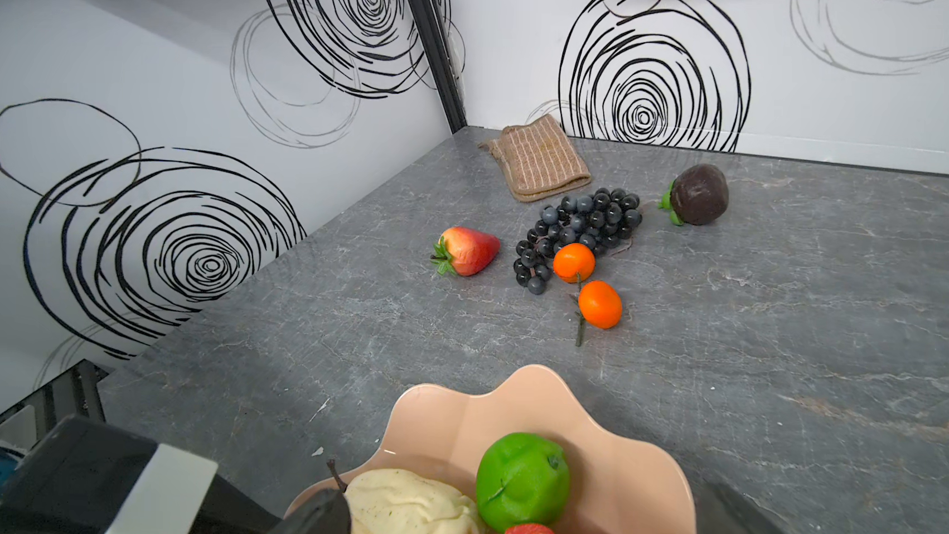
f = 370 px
**A vertical partition drawn in the image halfway between the dark-brown round plastic fruit at [698, 188] and the green lime splits the picture in two. Which part holds the dark-brown round plastic fruit at [698, 188]: right or left?
[1] right
[2] left**
1

**At a constant speed, which of the green lime or the red strawberry at [464, 249] would the camera reach sooner if heading straight for it?
[1] the green lime
[2] the red strawberry**
1

**Does a tool sliding straight from the red strawberry at [464, 249] to the dark-brown round plastic fruit at [698, 188] move toward the image's right edge?
[1] yes
[2] no**
1

**Comparing closeness to the camera, which of these claims is accurate: the green lime is nearer or the red strawberry at [464, 249] is nearer?
[1] the red strawberry is nearer
[2] the green lime is nearer**
2

**Using the usual image convention with the origin at the top-left corner, which has a greater row index: the green lime or the dark-brown round plastic fruit at [698, 188]?
[1] the dark-brown round plastic fruit
[2] the green lime**
2

